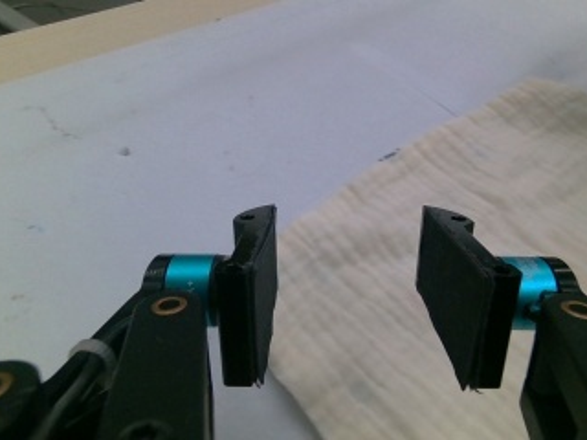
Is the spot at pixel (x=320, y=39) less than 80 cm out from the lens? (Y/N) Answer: Y
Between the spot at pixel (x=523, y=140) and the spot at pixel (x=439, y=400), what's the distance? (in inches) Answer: around 7.3 in
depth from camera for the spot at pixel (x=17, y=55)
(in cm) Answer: around 27.1 cm
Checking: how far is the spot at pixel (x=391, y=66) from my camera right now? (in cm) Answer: around 29.1 cm
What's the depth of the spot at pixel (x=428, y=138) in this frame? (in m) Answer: around 0.246 m
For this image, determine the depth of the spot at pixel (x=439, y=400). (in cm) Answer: around 15.5 cm
